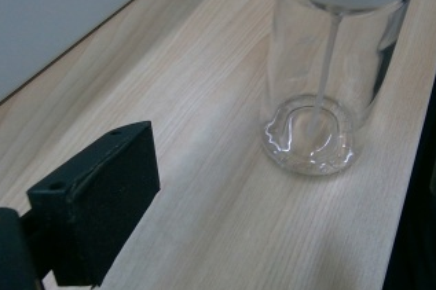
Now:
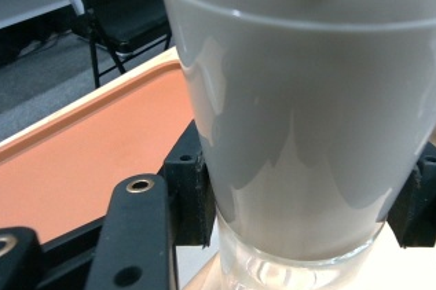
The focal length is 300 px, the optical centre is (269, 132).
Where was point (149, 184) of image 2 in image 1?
out of view
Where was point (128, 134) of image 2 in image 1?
out of view
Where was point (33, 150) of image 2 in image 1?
out of view
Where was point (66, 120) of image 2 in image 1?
out of view
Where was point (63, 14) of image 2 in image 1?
out of view
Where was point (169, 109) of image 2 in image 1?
out of view
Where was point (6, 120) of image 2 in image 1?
out of view
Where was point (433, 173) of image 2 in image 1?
moved
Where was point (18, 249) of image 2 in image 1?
on the gripper
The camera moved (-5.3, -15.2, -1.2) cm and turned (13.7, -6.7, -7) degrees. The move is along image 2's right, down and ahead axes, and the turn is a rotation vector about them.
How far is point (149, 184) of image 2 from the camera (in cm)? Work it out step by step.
Match in image 1: out of view, so can't triangulate
Depth ≈ 7.3 cm
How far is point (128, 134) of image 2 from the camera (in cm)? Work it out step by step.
Match in image 1: out of view, so can't triangulate
Depth ≈ 27.5 cm
